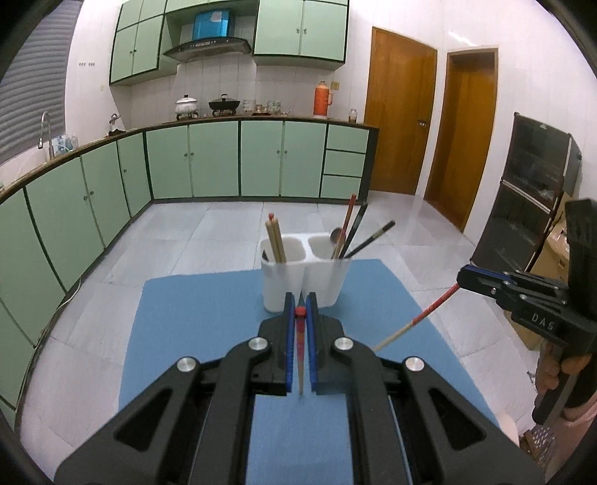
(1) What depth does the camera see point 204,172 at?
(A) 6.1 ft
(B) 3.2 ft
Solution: A
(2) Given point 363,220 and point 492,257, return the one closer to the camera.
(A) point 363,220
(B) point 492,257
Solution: B
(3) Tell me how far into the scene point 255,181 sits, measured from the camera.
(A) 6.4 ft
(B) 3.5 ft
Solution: A
